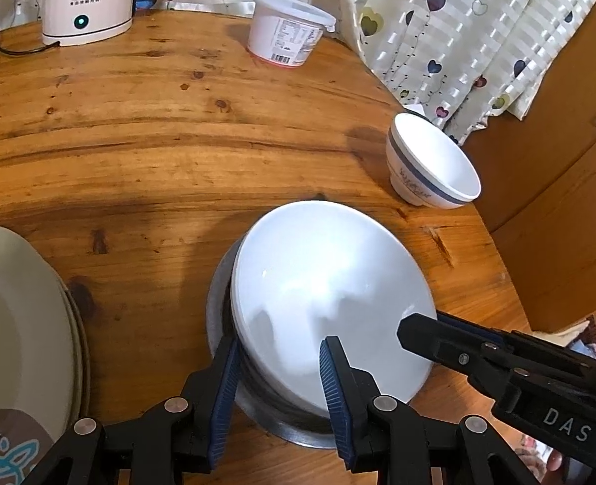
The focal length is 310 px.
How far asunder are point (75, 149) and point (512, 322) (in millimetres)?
469

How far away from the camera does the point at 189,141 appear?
237 millimetres

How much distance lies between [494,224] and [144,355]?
3.532 ft

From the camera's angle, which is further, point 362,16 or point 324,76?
point 362,16

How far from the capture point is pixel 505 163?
829 mm

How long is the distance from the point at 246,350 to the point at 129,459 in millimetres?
60

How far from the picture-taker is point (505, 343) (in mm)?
139

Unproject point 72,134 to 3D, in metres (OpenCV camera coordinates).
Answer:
(-0.186, -0.096, 0.196)

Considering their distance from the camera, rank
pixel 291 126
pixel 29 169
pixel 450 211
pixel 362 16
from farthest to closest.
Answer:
pixel 362 16 > pixel 450 211 > pixel 291 126 > pixel 29 169

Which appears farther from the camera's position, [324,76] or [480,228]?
[324,76]

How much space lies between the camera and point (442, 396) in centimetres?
20.1

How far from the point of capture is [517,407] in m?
0.074

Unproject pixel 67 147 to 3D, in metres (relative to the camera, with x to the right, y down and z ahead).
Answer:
(-0.183, -0.082, 0.188)

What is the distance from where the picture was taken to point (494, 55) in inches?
25.23

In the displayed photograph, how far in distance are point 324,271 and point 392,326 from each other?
0.164 ft

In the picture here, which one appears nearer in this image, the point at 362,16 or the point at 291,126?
the point at 291,126

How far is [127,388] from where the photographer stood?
0.424 feet

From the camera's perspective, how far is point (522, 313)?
0.306 meters

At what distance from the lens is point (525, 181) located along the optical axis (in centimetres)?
77.5

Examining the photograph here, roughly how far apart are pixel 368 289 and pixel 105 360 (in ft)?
0.507

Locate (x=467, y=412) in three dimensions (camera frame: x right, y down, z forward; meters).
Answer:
(0.147, 0.139, 0.203)

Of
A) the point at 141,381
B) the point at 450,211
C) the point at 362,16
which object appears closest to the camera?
the point at 141,381

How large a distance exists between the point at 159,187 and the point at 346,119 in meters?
0.249
